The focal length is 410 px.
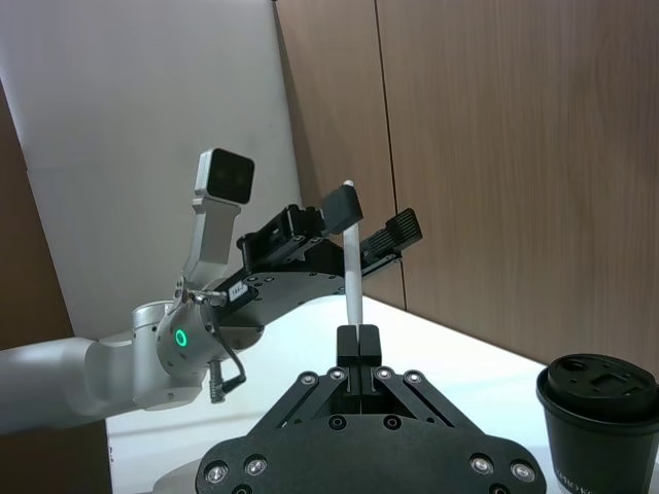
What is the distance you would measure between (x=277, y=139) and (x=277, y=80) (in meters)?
0.138

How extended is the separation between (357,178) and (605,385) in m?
0.580

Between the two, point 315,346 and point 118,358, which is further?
point 315,346

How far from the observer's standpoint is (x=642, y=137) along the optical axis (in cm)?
38.2

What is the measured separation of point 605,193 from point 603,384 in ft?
0.698

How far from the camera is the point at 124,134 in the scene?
840mm

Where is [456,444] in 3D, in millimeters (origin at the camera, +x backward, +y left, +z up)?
(-106, -33, -52)

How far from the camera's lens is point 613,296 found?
1.443 ft

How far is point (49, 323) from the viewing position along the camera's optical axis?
81.7 cm

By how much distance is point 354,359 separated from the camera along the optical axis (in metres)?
0.161

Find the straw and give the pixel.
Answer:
(352, 258)

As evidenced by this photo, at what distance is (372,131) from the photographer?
732 mm

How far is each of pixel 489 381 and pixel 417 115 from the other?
15.70 inches

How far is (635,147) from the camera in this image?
38.8 centimetres

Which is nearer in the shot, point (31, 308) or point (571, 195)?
point (571, 195)

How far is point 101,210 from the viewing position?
0.844 metres

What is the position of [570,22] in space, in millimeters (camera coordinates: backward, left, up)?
(-410, -245, 231)

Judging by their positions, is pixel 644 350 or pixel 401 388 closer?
pixel 401 388
